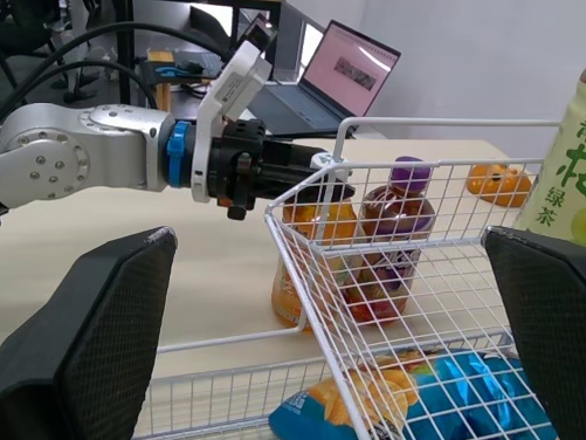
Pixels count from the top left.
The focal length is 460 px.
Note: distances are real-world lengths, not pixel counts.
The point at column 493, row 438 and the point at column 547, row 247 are 7.5 inches apart.
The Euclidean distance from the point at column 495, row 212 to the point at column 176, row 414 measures 18.6 inches.
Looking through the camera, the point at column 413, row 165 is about 9.5 inches away.
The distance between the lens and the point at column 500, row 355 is 10.5 inches.
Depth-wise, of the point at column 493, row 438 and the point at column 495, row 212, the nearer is the point at column 493, row 438.
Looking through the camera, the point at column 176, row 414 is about 12.6 inches away.
